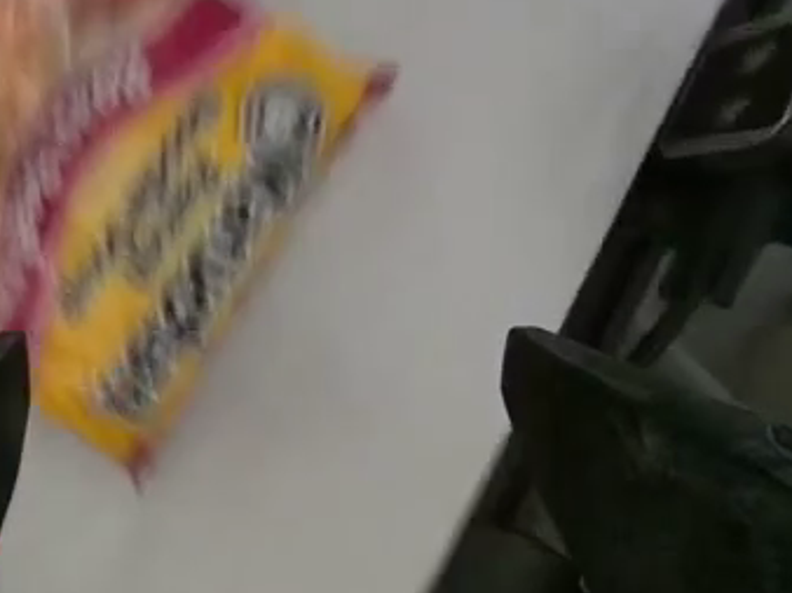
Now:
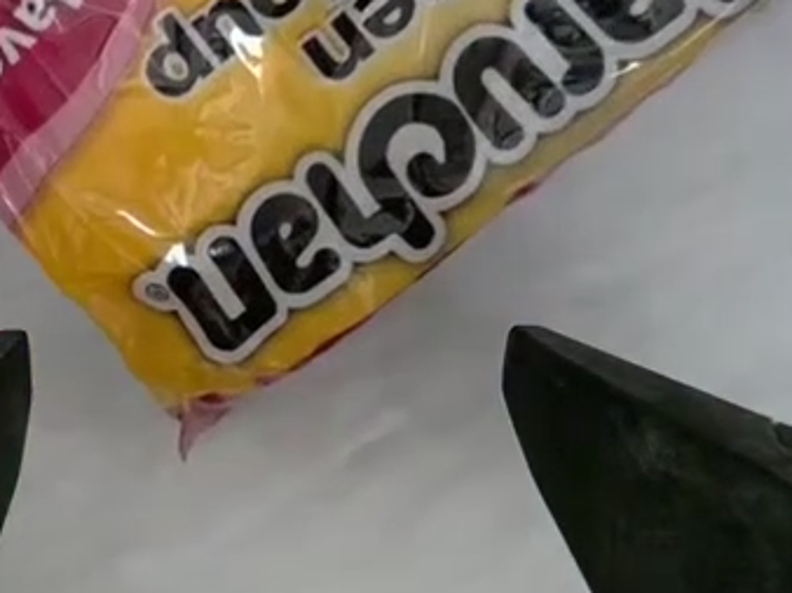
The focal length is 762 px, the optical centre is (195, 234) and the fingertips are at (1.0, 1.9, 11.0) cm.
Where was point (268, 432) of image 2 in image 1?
[184, 465]
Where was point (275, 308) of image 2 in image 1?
[149, 396]
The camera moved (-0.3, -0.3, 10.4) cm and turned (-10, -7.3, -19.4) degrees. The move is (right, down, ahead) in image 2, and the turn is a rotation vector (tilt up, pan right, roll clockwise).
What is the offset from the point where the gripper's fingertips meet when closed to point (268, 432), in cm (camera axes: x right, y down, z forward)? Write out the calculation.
Same point in image 1: (184, 465)
Lens distortion: small
Corrected for the turn = (184, 465) rotated by (10, 7.3, 19.4) degrees = (227, 328)
Disparity in y = 328 - 432 = -104 px
Pixels from centre = 328 - 234 = 94 px
Depth = (focal length · move down - pixels from centre · move ahead) / disparity = (762 · (-0.3) - 94 · 10.4) / (-104) = (-228.6 - 977.6) / (-104) = -1206.2 / (-104) = 11.6 cm
Right of the camera = (x - centre x) · depth / focal length = (268 - 195) · 11.6 / 762 = 1.1 cm
Down from the camera = (y - centre y) · depth / focal length = (432 - 234) · 11.6 / 762 = 3.0 cm
From the fingertips = (right, down, depth) - fingertips = (1.1, 3.0, 11.6) - (1.0, 1.9, 11.0) = (0.1, 1.1, 0.6) cm
Would the fingertips close on that exact spot? maybe
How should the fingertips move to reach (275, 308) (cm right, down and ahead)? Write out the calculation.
Same point in image 1: (149, 396)
Lens distortion: small
Corrected for the turn = (149, 396) rotated by (10, 7.3, 19.4) degrees = (217, 255)
Disparity in x = 217 - 275 = -58 px
Pixels from centre = 217 - 195 = 22 px
Depth = (focal length · move right - pixels from centre · move ahead) / disparity = (762 · (-0.3) - 22 · 10.4) / (-58) = (-228.6 - 228.8) / (-58) = -457.4 / (-58) = 7.9 cm
Right of the camera = (x - centre x) · depth / focal length = (275 - 195) · 7.9 / 762 = 0.8 cm
Down from the camera = (y - centre y) · depth / focal length = (308 - 234) · 7.9 / 762 = 0.8 cm
From the fingertips = (right, down, depth) - fingertips = (0.8, 0.8, 7.9) - (1.0, 1.9, 11.0) = (-0.2, -1.1, -3.1) cm
Would the fingertips close on that exact spot? no
